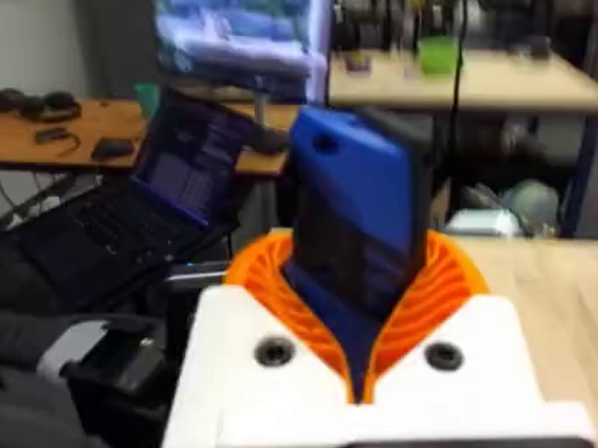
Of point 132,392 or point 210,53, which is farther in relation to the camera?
point 210,53

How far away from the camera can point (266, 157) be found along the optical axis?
1579 millimetres

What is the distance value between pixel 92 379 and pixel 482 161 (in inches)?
92.21

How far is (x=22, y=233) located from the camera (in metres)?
1.011

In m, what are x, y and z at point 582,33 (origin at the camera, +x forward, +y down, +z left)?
(5.467, -2.087, -3.104)

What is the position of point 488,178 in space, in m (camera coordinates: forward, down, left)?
(2.362, -0.209, -0.872)

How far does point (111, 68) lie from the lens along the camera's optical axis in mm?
3404

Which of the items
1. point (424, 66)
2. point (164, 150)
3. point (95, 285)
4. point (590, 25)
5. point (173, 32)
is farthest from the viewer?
point (590, 25)

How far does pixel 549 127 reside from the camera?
3.992 meters

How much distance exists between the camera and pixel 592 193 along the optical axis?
3.038 meters

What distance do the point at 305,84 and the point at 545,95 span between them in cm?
129.1

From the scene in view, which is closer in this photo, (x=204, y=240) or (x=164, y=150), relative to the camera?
(x=204, y=240)

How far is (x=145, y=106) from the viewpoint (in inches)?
76.20

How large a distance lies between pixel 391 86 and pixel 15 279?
76.30 inches

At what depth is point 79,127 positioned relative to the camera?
6.077 feet

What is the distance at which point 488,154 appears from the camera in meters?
2.525

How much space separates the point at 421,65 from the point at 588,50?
10.928ft

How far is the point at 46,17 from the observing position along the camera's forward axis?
10.046 feet

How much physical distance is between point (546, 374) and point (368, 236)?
576mm

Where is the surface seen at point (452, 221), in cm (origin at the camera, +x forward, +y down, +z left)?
(105.2, -0.4, -31.2)

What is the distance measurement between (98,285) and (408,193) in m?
0.795

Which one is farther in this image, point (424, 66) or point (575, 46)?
point (575, 46)

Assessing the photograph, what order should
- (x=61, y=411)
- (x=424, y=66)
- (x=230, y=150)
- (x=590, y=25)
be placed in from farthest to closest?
(x=590, y=25) > (x=424, y=66) > (x=230, y=150) > (x=61, y=411)
